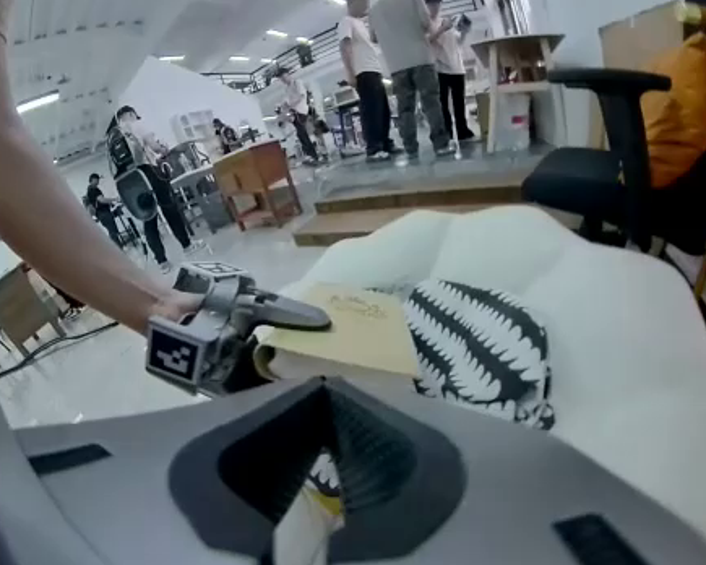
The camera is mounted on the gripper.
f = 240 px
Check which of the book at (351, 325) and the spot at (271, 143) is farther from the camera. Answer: The spot at (271, 143) is farther.
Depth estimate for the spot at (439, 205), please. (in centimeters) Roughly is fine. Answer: About 141 cm.
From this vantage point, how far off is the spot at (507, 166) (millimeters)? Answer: It's 1361 mm away.
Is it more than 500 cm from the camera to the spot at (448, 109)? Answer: nope
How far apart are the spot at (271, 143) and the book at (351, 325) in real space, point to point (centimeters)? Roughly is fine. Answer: It's about 211 cm.
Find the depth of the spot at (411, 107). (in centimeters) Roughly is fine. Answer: Looks like 165 cm.
